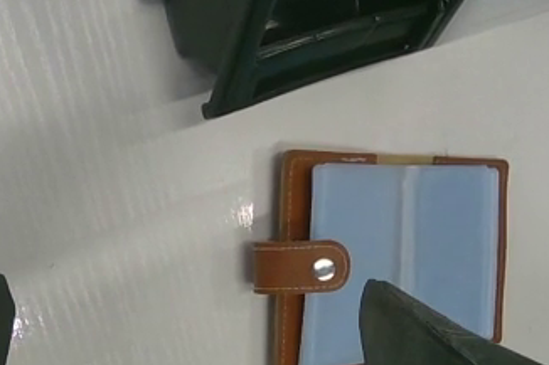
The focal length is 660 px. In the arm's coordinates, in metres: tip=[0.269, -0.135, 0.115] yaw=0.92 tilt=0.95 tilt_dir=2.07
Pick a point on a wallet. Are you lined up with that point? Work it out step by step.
Wallet: pixel (416, 224)
Going straight down, the gripper lands at: (49, 242)
Error right in the image ≈ 0.180 m
Error up in the image ≈ 0.003 m
Image right, in the arm's axes = (cos(yaw), sin(yaw)) = (cos(0.92), sin(0.92)) = (0.606, 0.796)
Image up, in the arm's axes = (-sin(yaw), cos(yaw)) = (-0.796, 0.606)
Move = error right · image right + error up · image up = 0.180 · (0.606, 0.796) + 0.003 · (-0.796, 0.606) = (0.107, 0.145) m
Target = tip + move = (0.269, -0.135) + (0.107, 0.145) = (0.376, 0.010) m
Length of the move = √(0.107² + 0.145²) = 0.180 m
Lined up (within 0.02 m)? 0.180 ≥ 0.02, so no
